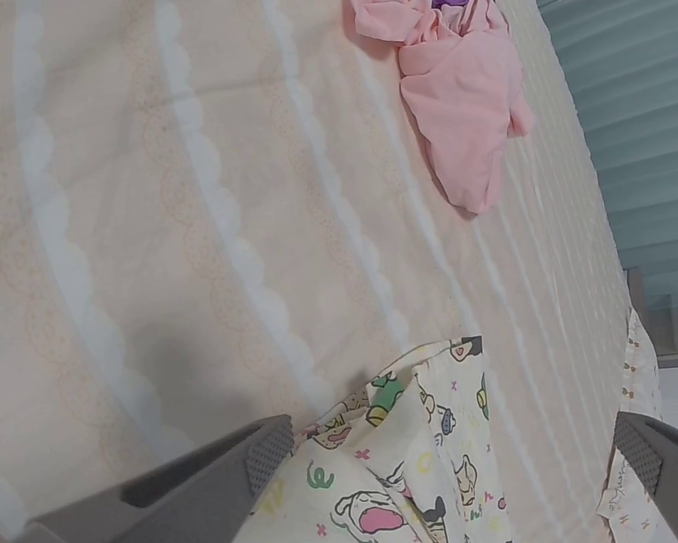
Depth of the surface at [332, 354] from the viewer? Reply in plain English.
The surface at [332, 354] sits about 21.0 cm away.
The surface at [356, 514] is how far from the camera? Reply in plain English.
Around 16.6 cm.
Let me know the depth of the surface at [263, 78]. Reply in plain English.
I'd estimate 20.4 cm.
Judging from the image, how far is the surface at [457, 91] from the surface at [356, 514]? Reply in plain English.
The distance is about 31.9 cm.
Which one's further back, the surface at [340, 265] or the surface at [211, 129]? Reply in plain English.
It's the surface at [340, 265].
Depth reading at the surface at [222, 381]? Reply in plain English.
The surface at [222, 381] sits about 16.9 cm away.
